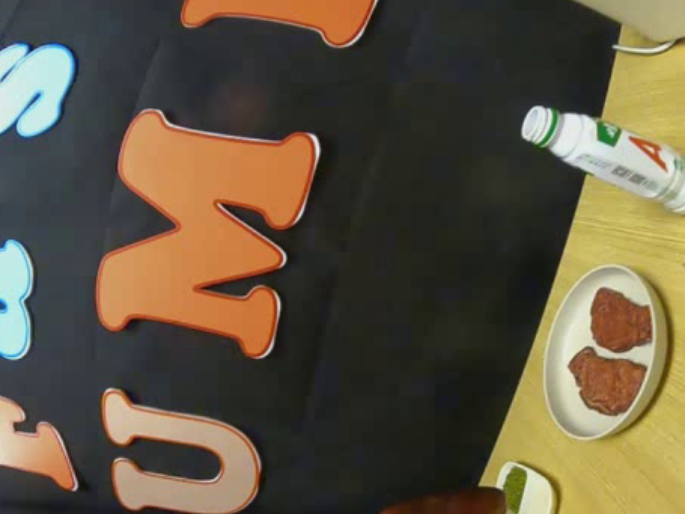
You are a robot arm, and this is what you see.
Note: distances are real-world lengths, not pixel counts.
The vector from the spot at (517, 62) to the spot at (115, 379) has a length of 861 millimeters.
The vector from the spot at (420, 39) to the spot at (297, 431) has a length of 739 millimeters.
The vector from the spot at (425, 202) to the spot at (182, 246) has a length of 370 millimeters.
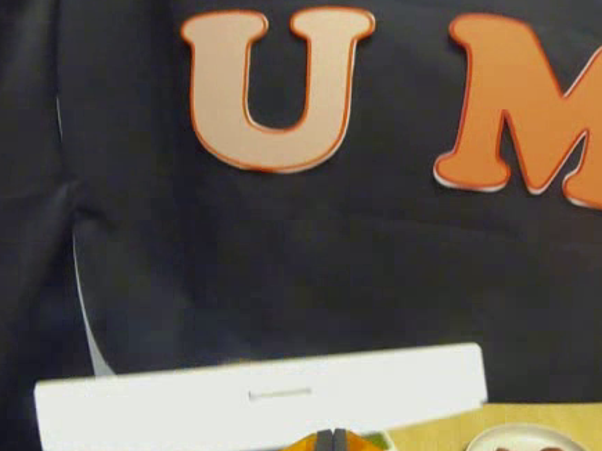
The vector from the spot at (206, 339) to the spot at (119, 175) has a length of 400 millimeters.
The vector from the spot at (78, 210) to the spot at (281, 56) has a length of 507 millimeters.
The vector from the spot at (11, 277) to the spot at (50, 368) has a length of 231 millimeters.
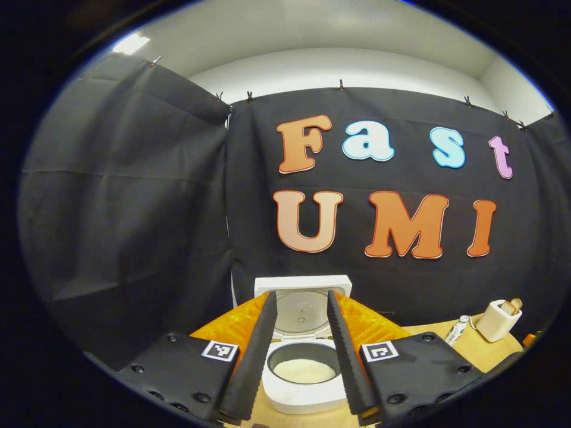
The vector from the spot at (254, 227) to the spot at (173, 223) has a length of 400 millimeters.
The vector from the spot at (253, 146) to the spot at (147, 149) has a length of 551 millimeters.
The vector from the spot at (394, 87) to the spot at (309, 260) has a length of 1113 millimeters.
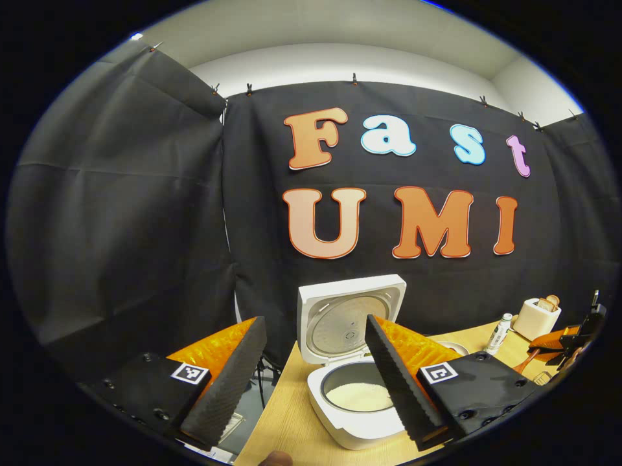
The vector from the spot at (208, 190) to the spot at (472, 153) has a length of 1127 millimeters.
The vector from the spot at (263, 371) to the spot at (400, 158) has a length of 1437 millimeters.
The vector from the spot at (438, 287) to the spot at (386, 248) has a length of 294 millimeters.
